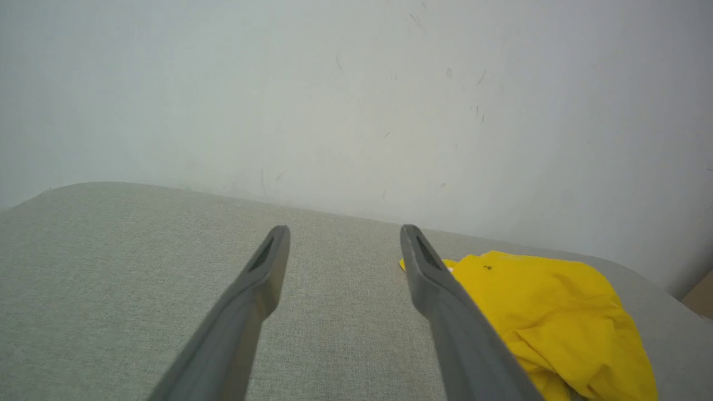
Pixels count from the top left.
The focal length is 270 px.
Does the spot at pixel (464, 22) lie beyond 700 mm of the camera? no
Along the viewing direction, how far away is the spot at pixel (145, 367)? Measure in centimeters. 18.8 cm
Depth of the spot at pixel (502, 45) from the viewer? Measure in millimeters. 495 mm
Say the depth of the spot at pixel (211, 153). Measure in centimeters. 56.3 cm
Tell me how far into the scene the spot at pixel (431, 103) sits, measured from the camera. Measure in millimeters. 535 mm
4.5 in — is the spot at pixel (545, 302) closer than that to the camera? no
